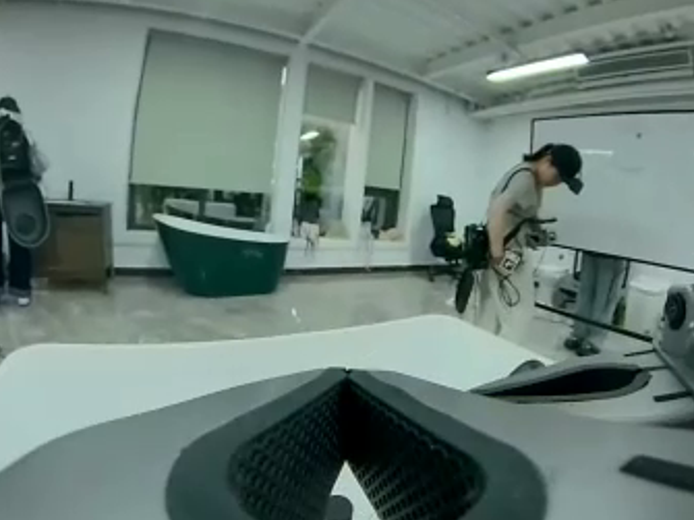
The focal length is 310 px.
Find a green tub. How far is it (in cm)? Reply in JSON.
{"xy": [224, 251], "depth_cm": 254.9}
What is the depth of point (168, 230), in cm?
238.4
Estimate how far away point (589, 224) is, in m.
1.725
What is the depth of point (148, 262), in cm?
289.7
